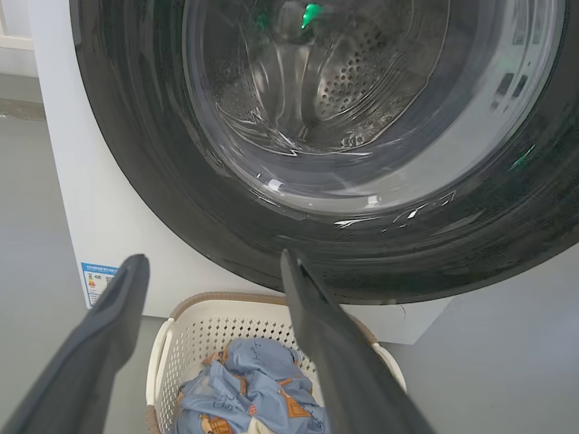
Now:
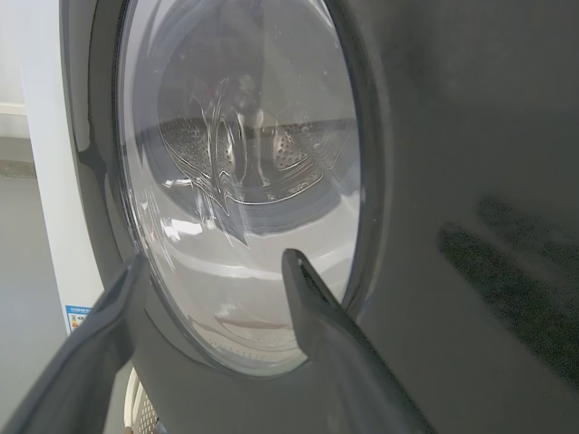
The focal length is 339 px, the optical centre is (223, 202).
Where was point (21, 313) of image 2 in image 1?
[34, 265]
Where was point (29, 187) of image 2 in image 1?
[42, 130]
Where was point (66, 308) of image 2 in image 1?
[82, 266]
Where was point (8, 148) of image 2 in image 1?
[20, 87]
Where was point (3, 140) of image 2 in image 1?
[15, 78]
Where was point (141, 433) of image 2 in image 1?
[163, 407]
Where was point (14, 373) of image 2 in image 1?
[27, 329]
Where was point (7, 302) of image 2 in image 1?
[20, 252]
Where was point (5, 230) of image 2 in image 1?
[18, 176]
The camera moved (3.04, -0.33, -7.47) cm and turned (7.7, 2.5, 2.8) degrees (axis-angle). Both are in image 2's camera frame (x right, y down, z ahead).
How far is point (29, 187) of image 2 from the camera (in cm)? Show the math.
Match in image 1: (42, 130)
Lens distortion: small
With the camera's turn undone = (42, 130) rotated by (-7.7, -2.5, -2.8) degrees = (24, 185)
Parallax in x = 24 - 29 = -5 px, too small to triangulate
Estimated depth ~ 110.4 cm
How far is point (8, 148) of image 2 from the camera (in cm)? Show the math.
Match in image 1: (20, 87)
Lens distortion: small
With the camera's turn undone = (20, 87) rotated by (-7.7, -2.5, -2.8) degrees = (2, 144)
Parallax in x = 2 - 8 = -6 px, too small to triangulate
Estimated depth ~ 118.9 cm
